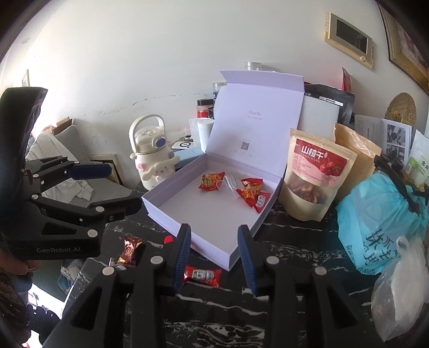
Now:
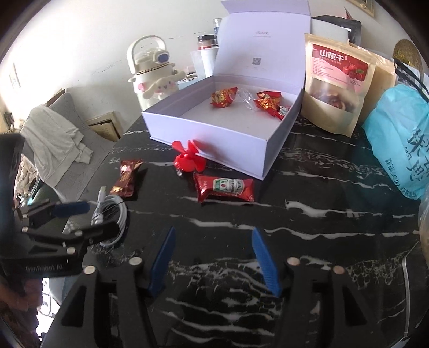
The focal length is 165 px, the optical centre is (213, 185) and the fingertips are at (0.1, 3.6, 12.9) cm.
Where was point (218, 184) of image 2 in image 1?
[195, 274]
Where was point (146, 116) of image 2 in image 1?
[144, 202]
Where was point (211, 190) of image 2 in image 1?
[191, 278]
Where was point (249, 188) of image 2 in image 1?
[217, 278]
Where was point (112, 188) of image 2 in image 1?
[119, 259]
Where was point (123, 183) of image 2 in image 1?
[127, 257]
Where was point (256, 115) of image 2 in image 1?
[237, 204]
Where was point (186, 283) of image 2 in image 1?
[171, 331]
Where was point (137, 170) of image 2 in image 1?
[137, 247]
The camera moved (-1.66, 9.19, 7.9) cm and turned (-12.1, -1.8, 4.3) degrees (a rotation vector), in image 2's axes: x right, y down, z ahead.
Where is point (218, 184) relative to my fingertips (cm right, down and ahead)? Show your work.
Match in image 1: (195, 274)
Lens distortion: too large to triangulate
Depth by eye ≈ 18.1 cm
Right of the camera = (x − centre x) × depth / focal length = (218 − 213) × 18.1 / 165 = 0.5 cm
Down from the camera = (y − centre y) × depth / focal length = (184 − 185) × 18.1 / 165 = -0.1 cm
Offset = (right, down, depth) − fingertips = (0.5, -0.1, 18.1) − (0.1, 3.6, 12.9) = (0.4, -3.7, 5.2) cm
Would closing now pinch that exact spot? no
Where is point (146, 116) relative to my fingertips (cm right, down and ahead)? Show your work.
Match in image 1: (144, 202)
Lens distortion: too large to triangulate
Depth by eye ≈ 24.4 cm
Right of the camera ≈ -11.3 cm
Down from the camera ≈ -11.6 cm
Offset = (right, down, depth) − fingertips = (-11.3, -11.6, 24.4) − (0.1, 3.6, 12.9) = (-11.4, -15.2, 11.5) cm
Would closing now pinch that exact spot? no
